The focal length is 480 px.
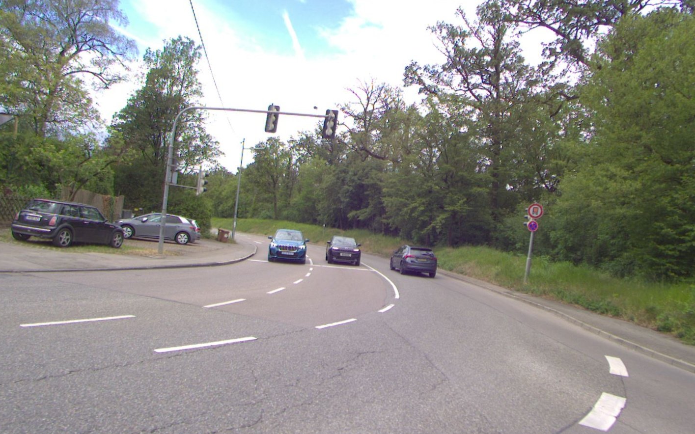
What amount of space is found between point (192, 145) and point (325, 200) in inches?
1220

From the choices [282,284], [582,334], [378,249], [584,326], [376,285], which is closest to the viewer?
[582,334]

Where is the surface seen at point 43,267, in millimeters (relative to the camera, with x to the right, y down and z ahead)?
(-7074, 1141, 11560)

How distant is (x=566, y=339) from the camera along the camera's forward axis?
9.52 meters

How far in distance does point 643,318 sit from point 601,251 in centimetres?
1311

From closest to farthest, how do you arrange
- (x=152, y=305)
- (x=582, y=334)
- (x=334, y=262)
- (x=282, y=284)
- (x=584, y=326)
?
1. (x=152, y=305)
2. (x=582, y=334)
3. (x=584, y=326)
4. (x=282, y=284)
5. (x=334, y=262)

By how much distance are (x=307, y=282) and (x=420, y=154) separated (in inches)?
1034

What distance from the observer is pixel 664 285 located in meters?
13.0

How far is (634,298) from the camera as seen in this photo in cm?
1322

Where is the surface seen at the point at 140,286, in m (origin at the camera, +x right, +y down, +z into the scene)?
(-4.44, 1.45, 10.55)

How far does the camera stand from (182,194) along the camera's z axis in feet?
122

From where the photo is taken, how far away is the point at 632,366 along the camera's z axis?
7.70 metres

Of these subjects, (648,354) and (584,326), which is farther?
(584,326)

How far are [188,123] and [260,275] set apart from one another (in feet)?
85.8

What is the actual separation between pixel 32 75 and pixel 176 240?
37.2ft

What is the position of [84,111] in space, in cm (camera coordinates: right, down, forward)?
(-1611, -622, 3089)

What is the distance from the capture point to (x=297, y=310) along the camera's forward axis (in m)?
9.54

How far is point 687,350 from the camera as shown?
909 cm

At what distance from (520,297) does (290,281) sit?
317 inches

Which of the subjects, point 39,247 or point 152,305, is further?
point 39,247

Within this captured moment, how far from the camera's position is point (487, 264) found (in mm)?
24659

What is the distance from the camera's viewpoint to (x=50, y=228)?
15333mm
